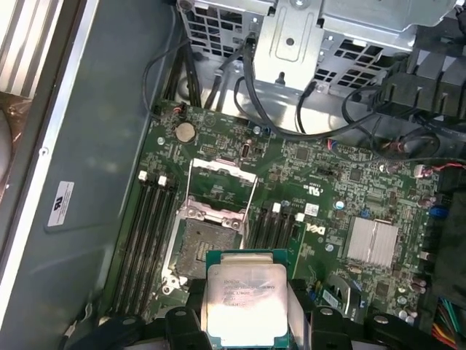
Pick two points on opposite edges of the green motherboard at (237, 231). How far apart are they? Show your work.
Physical span ≈ 30.0 cm
Endpoints: (127, 205), (415, 273)
Span in pixels = √((415 - 127)² + (273 - 205)²) = 296 px
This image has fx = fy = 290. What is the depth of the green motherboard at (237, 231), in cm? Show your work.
Depth = focal length · physical span / span in pixels = 290 · 30.0 / 296 = 29.4 cm
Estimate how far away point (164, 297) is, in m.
0.29
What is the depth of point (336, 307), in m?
0.23
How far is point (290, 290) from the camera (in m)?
0.15
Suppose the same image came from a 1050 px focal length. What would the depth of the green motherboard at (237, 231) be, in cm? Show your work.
Depth = focal length · physical span / span in pixels = 1050 · 30.0 / 296 = 106.4 cm
